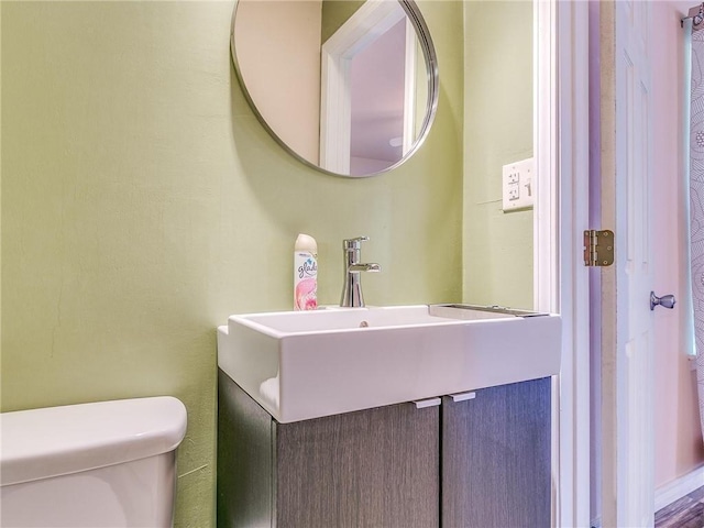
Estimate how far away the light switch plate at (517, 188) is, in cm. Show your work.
Edge pixels: (517, 161), (517, 210)
Real size ≈ 12.8 cm
Size in pixels = 210 − 161 = 49 px
Focal length ≈ 390 px
Depth = focal length × real size / size in pixels = 390 × 12.8 / 49 = 101.9 cm
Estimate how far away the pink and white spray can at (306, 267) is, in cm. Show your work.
Edge pixels: (305, 234), (305, 310)
Real size ≈ 18.1 cm
Size in pixels = 310 − 234 = 76 px
Depth = focal length × real size / size in pixels = 390 × 18.1 / 76 = 92.9 cm
